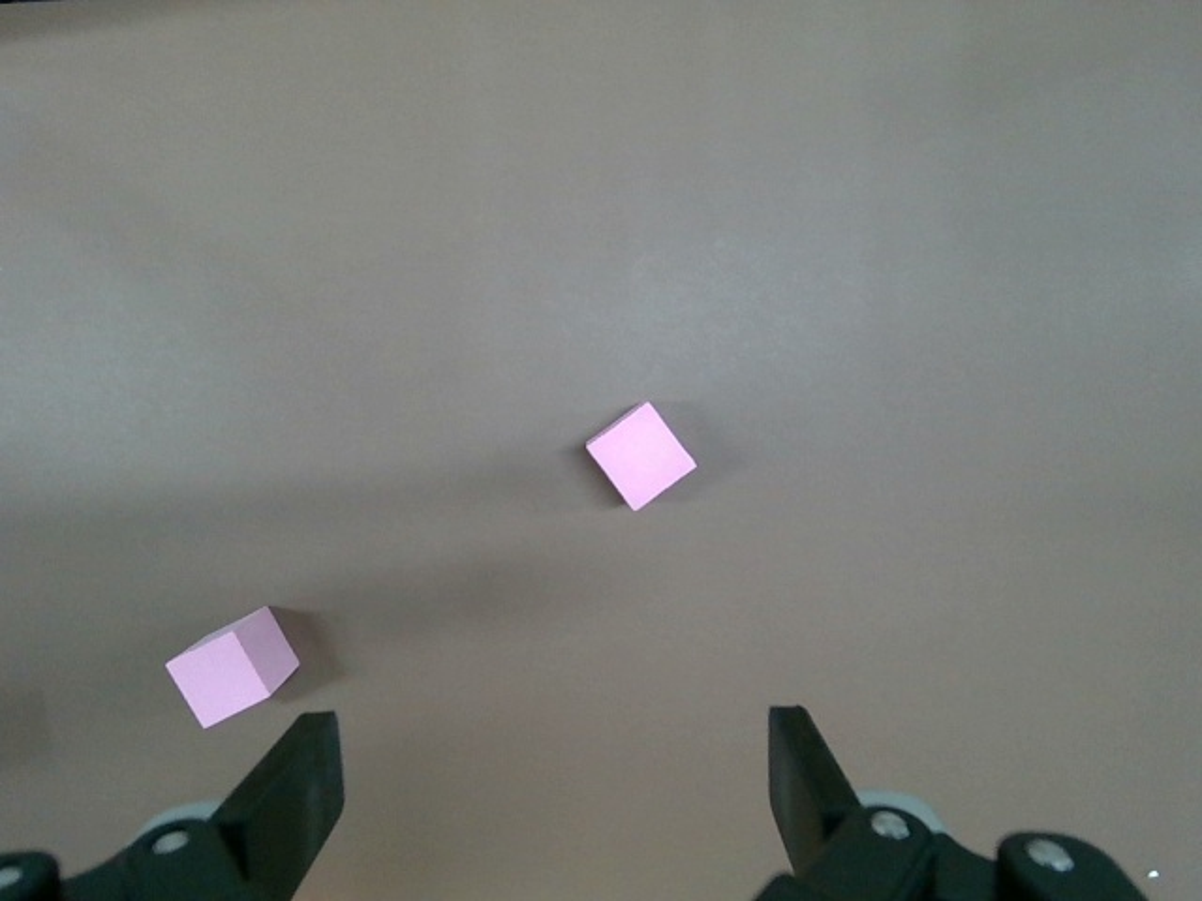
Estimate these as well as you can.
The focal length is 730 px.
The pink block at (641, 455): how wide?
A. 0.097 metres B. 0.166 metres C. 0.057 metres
C
